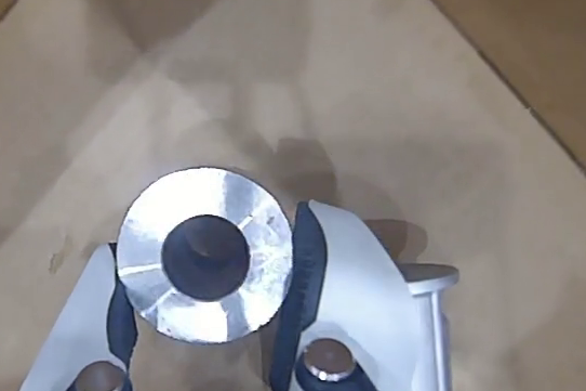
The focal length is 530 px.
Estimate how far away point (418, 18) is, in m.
0.153
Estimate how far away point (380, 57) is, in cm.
15.9
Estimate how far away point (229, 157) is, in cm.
16.8
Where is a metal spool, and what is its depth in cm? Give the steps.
Location: (247, 226)
Edge pixels: (203, 167), (203, 343)
Size in the image = 343 − 167 = 176 px
True size ≈ 3.8 cm
Distance = focal length × true size / size in the image = 530 × 3.8 / 176 = 11.4 cm
